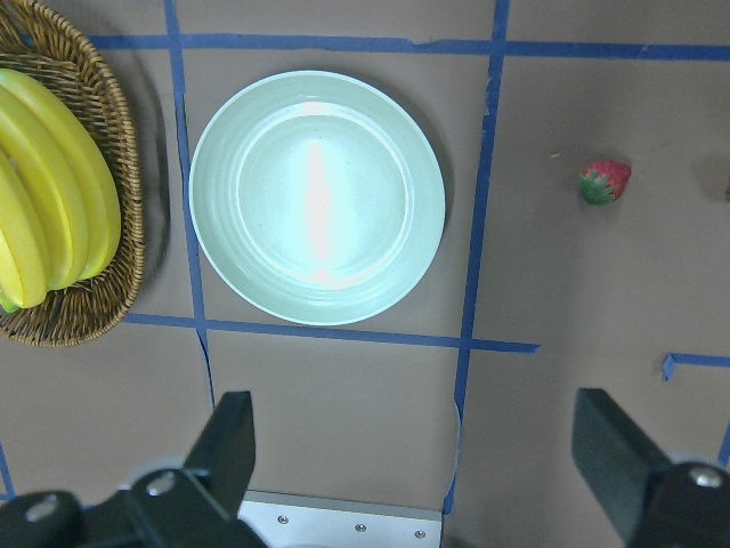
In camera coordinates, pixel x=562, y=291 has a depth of 0.435 metres.
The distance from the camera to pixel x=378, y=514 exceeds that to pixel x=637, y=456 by 0.419 metres.
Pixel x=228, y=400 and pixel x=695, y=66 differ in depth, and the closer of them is pixel x=228, y=400.
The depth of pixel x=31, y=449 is 0.561 metres.
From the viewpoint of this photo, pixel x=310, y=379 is 0.491 metres away.
